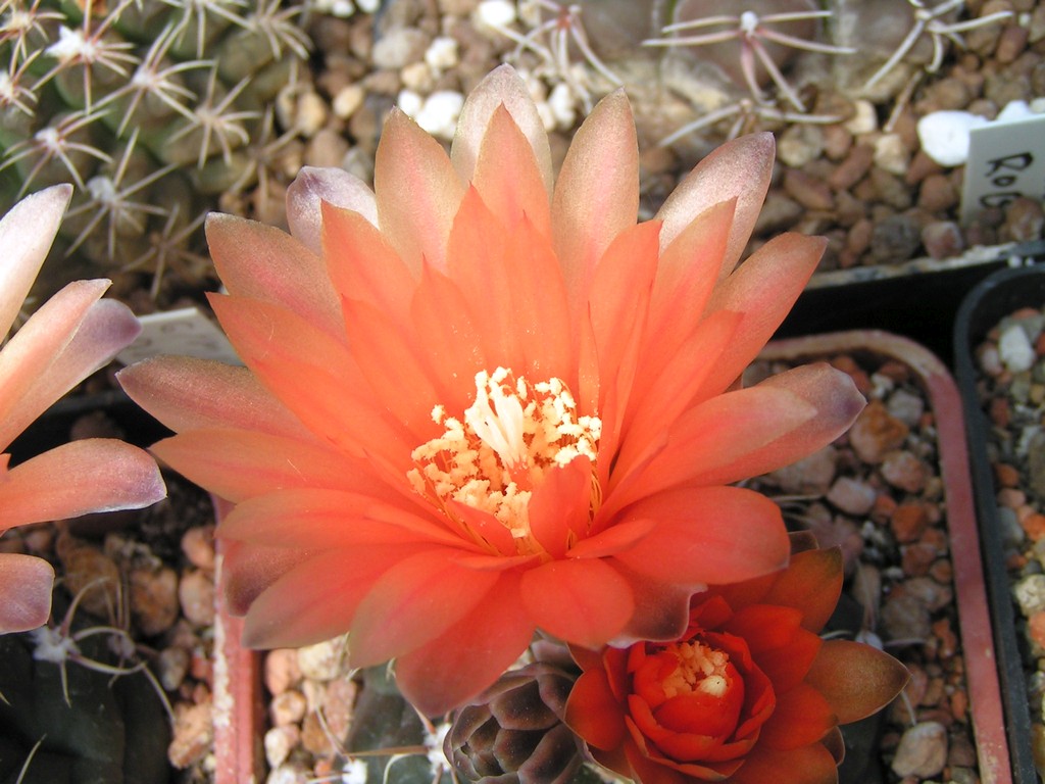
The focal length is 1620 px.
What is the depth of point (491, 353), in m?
0.136
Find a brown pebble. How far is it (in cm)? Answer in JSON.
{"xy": [191, 735], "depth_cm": 16.2}
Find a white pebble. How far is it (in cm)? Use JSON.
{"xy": [948, 135], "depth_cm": 18.7}
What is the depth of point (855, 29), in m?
0.180
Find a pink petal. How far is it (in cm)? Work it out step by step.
Position in the image: (331, 522)
Endpoints: (226, 518), (477, 549)
Size in the image = √((477 - 226)² + (549 - 518)²) = 253 px
Physical size ≈ 1.9 cm
Distance from the camera = focal length · physical size / size in the image = 1620 · 1.9 / 253 = 12.2 cm
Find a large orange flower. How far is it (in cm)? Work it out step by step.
Position in the image: (493, 397)
Endpoints: (196, 481), (807, 277)
Size in the image = √((807 - 196)² + (481 - 277)²) = 644 px
Physical size ≈ 5.0 cm
Distance from the camera = focal length · physical size / size in the image = 1620 · 5.0 / 644 = 12.6 cm
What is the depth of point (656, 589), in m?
0.116
